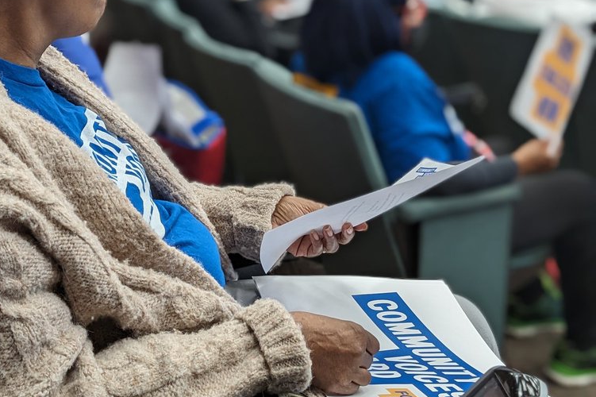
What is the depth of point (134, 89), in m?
2.156
